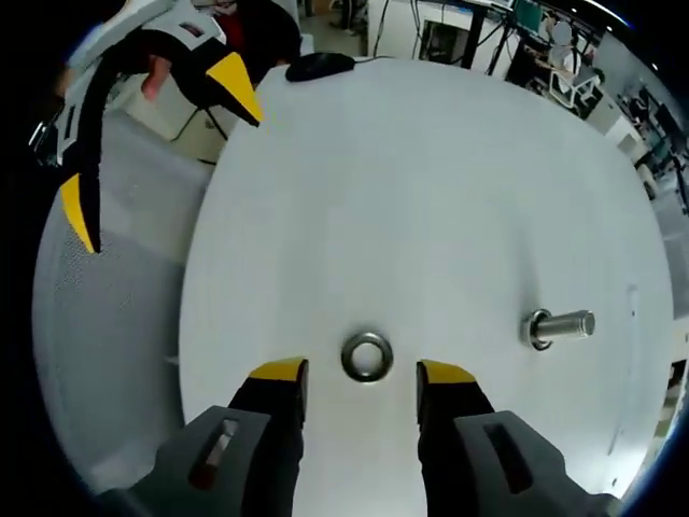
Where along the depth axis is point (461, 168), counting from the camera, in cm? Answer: Approx. 18.9 cm
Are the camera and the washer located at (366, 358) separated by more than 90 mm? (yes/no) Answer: Yes
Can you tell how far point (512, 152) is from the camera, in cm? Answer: Approx. 19.9 cm
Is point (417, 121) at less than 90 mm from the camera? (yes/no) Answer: No
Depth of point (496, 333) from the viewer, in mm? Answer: Approx. 142 mm
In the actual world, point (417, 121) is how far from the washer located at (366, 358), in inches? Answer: Approx. 9.4 in
